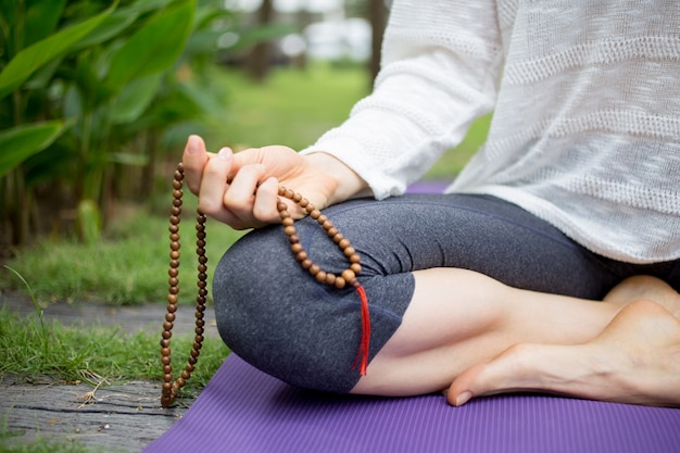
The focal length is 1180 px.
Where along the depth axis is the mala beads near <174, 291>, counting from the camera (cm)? about 108.9 cm
